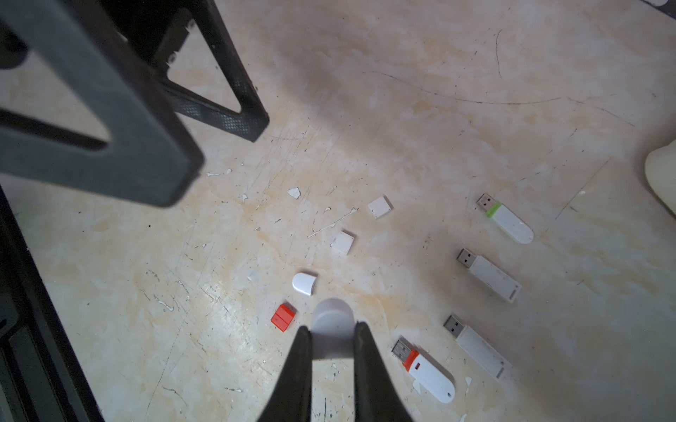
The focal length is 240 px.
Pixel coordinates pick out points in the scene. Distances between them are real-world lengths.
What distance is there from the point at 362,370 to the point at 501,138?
0.895 ft

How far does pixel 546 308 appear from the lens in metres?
0.209

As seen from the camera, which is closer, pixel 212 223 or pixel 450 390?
pixel 450 390

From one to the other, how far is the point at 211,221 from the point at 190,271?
51 millimetres

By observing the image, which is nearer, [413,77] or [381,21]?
[413,77]

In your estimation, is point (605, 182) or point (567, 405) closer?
point (567, 405)

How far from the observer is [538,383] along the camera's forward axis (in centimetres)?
19.7

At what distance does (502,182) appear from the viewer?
23.8cm

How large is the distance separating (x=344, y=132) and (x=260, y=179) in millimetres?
106

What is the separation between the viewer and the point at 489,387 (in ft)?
0.655

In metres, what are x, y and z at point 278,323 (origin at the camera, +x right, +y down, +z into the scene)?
(-0.047, 0.104, 0.219)

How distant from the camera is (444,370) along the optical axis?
8.08 inches

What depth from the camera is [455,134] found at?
0.255 meters

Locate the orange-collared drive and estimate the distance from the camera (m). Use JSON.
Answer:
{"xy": [423, 368], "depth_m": 0.200}

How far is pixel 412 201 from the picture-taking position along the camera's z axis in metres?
0.242

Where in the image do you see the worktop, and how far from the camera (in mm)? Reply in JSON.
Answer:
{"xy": [403, 110], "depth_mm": 267}

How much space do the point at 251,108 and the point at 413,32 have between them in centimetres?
26.2

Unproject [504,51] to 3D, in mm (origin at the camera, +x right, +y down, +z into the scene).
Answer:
(203, -163, 274)

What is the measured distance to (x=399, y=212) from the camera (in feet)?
0.788
